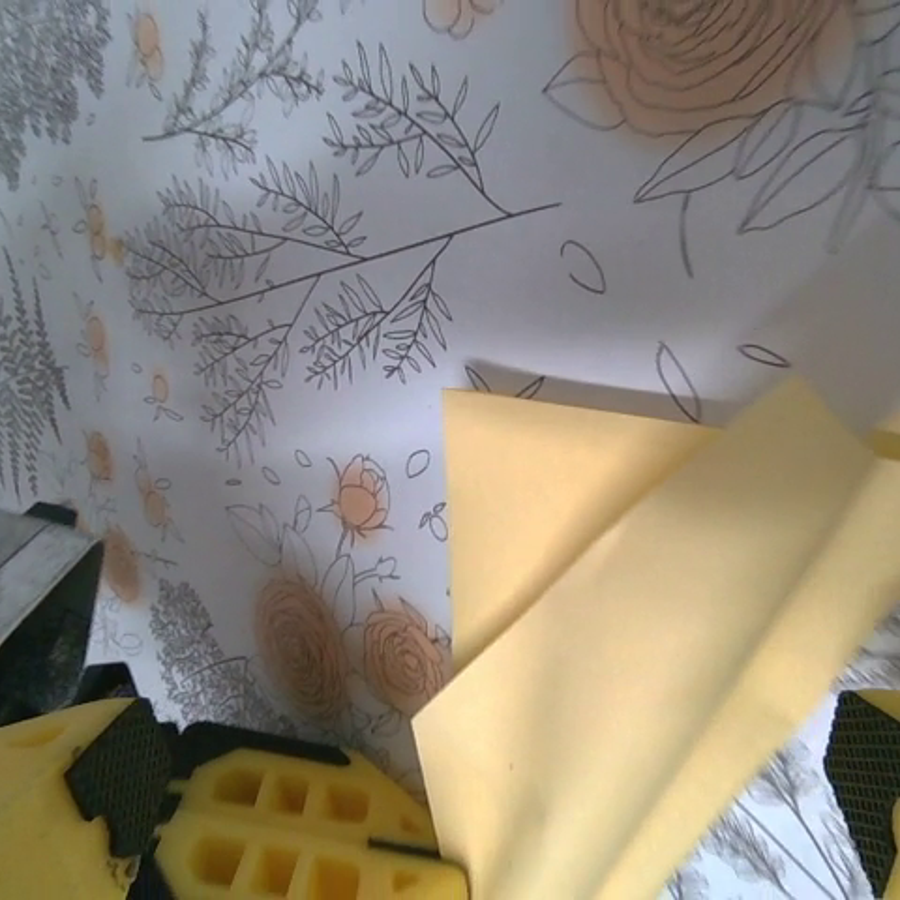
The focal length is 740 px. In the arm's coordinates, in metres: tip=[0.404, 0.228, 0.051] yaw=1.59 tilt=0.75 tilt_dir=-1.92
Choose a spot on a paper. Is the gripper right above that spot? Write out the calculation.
Paper: at (653, 642)
Spot straight below the gripper: (626, 642)
Error right in the picture ≈ 0.005 m
Error up in the picture ≈ 0.001 m
Picture right, in the arm's axes = (cos(yaw), sin(yaw)) = (cos(1.59), sin(1.59)) = (-0.019, 1.000)
Picture up, in the arm's axes = (-sin(yaw), cos(yaw)) = (-1.000, -0.019)
Move = error right × picture right + error up × picture up = 0.005 × (-0.019, 1.000) + 0.001 × (-1.000, -0.019) = (-0.001, 0.005) m
Goal = tip + move = (0.404, 0.228) + (-0.001, 0.005) = (0.403, 0.233) m
Length of the move = √((-0.001)² + 0.005²) = 0.005 m
Lined up (within 0.02 m)? 0.005 < 0.02, so yes
